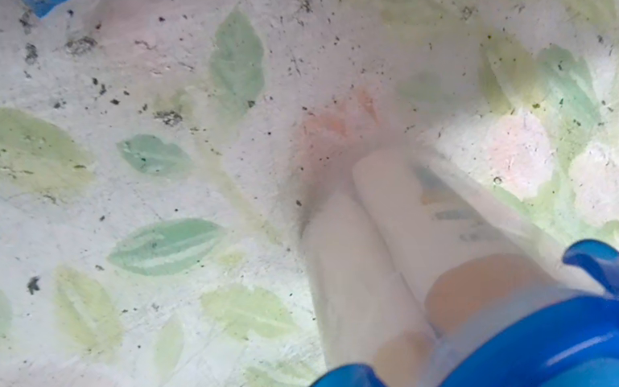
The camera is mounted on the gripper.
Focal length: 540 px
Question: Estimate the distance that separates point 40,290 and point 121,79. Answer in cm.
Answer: 7.4 cm.

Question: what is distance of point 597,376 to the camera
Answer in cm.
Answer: 8.5 cm.

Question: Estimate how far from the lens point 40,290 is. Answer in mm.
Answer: 221 mm.

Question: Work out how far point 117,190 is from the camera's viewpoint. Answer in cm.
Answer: 21.3 cm.

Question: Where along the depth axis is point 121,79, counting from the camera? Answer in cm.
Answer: 20.3 cm.

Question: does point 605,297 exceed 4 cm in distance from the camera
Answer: Yes.

